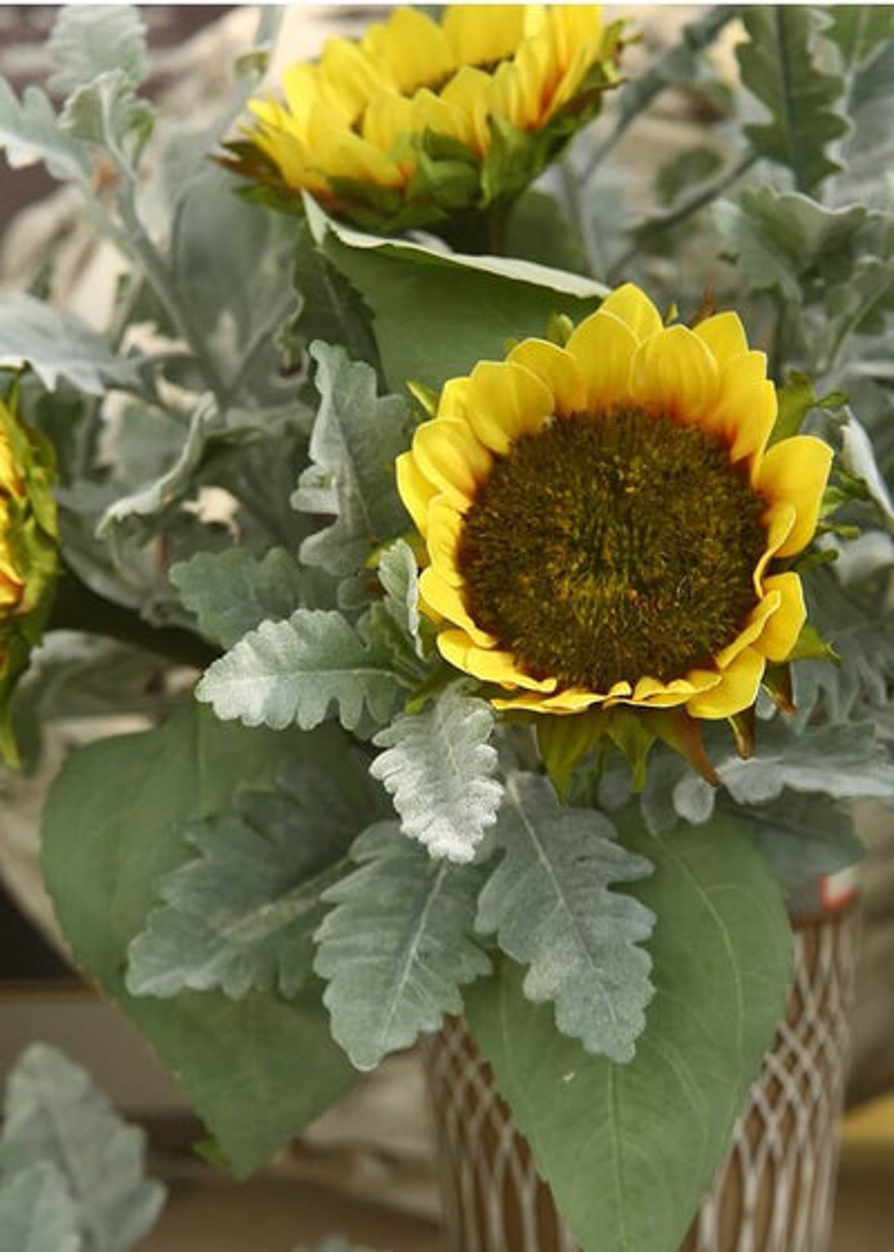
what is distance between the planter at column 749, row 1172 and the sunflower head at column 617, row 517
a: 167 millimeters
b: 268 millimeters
b
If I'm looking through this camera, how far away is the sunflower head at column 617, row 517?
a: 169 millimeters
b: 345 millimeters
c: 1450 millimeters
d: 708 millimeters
d
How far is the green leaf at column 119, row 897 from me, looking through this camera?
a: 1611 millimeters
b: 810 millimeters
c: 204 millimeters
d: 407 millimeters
b
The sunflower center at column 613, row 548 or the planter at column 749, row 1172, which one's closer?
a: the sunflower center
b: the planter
a
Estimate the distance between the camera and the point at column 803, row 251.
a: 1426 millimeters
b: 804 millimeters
b
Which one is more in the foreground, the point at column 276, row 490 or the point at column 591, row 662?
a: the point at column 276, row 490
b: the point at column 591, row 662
b
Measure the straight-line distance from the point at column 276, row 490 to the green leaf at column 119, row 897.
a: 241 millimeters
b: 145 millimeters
b
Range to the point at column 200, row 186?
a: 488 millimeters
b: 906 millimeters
b
